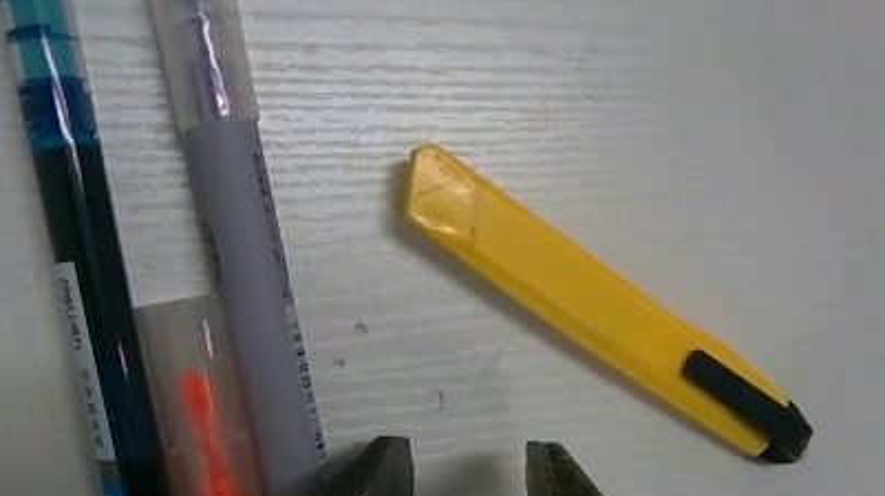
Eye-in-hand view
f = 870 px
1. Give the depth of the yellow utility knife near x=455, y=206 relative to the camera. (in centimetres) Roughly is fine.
about 14 centimetres
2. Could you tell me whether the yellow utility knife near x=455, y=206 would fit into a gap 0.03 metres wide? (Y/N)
Y
